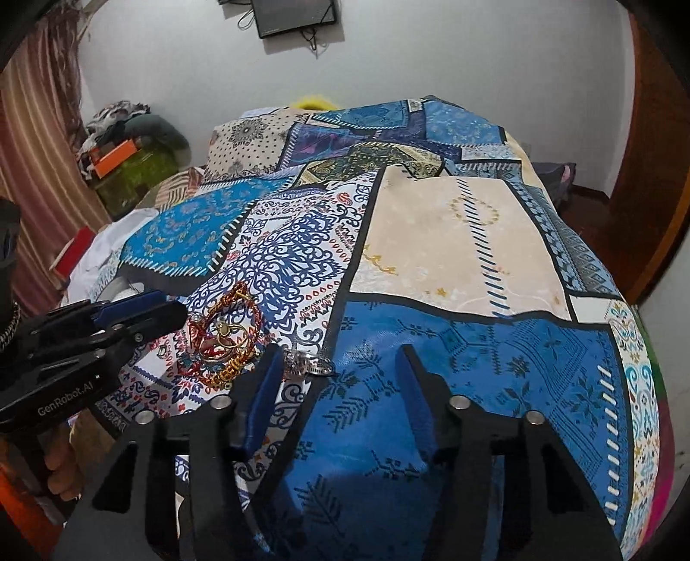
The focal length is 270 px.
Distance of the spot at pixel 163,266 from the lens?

11.2 inches

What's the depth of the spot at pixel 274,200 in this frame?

12.4 inches

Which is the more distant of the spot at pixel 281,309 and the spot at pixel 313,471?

the spot at pixel 281,309

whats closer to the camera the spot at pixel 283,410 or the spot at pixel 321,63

the spot at pixel 283,410

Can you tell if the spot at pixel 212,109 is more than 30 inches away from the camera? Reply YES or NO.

YES

